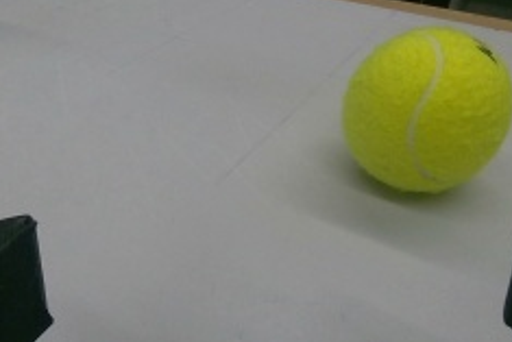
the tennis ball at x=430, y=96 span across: 6.0 cm
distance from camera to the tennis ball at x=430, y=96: 16.7 cm
